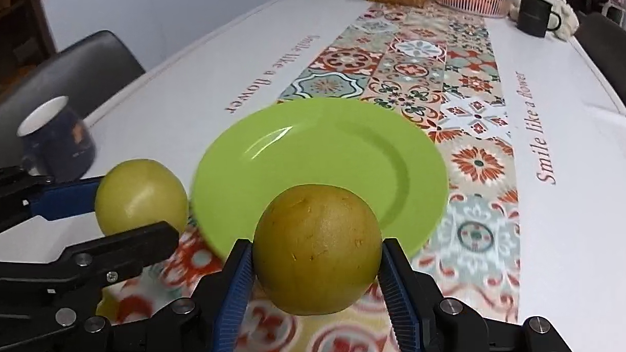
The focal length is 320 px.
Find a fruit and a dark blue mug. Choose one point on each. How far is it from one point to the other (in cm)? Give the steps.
Fruit: at (318, 239), depth ~ 9.3 cm
Dark blue mug: at (57, 142), depth ~ 25.9 cm
Gap in the image plane ~ 28.8 cm
Depth gap = 25.9 - 9.3 = 16.6 cm
Total distance = sqrt(gap in the image plane**2 + depth gap**2) = sqrt(28.8**2 + 16.6**2) = 33.2 cm
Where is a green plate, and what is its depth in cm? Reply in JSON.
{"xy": [358, 147], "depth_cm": 30.0}
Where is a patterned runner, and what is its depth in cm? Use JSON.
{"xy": [426, 64], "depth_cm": 45.1}
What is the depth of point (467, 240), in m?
0.22
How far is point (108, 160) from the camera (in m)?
0.32
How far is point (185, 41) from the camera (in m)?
1.13
